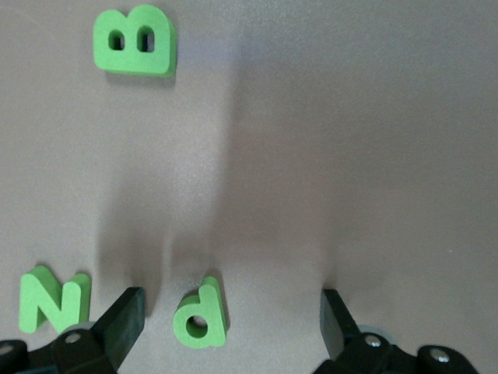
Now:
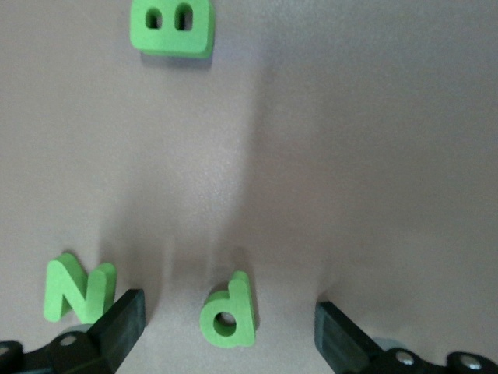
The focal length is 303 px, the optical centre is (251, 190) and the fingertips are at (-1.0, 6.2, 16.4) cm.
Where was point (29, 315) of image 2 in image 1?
[3, 327]
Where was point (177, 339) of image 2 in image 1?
[152, 342]
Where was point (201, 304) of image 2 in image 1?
[174, 309]
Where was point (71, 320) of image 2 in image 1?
[47, 330]
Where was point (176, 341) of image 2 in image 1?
[152, 345]
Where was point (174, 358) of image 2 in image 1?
[151, 360]
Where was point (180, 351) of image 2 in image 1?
[156, 354]
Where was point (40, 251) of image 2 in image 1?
[13, 265]
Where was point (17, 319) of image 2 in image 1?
out of view
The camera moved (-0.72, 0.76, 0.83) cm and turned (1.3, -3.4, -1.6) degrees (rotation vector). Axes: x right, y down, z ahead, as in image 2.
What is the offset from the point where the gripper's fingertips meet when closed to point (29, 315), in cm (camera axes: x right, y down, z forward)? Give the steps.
In image 1: (3, 327)
Lens distortion: small
With the camera's turn undone = (3, 327) rotated by (-1.3, 3.4, 1.6) degrees = (26, 322)
Parallax in y = 322 - 315 = 7 px, too small to triangulate
Depth: about 15.2 cm
Right of the camera: about -11.3 cm
Down from the camera: about 6.3 cm
From the fingertips = (right, down, depth) - fingertips = (-11.3, 6.3, 15.2) - (-1.0, 6.2, 16.4) = (-10.3, 0.1, -1.2) cm
Between the fingers? no
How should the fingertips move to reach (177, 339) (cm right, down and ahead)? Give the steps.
In image 1: (152, 342)
Lens distortion: small
With the camera's turn undone = (152, 342) rotated by (-1.3, 3.4, 1.6) degrees = (166, 345)
Parallax in x = 166 - 177 = -11 px
Pixels from centre = 166 - 251 = -85 px
Depth = (focal length * move right - pixels from centre * move ahead) / parallax = (303 * (-0.72) - (-85) * 0.83) / (-11) = (-218.16 - (-70.55)) / (-11) = -147.61 / (-11) = 13.4 cm
Right of the camera = (x - centre x) * depth / focal length = (177 - 251) * 13.4 / 303 = -3.3 cm
Down from the camera = (y - centre y) * depth / focal length = (339 - 190) * 13.4 / 303 = 6.6 cm
From the fingertips = (right, down, depth) - fingertips = (-3.3, 6.6, 13.4) - (-1.0, 6.2, 16.4) = (-2.3, 0.4, -3.0) cm
Between the fingers? maybe
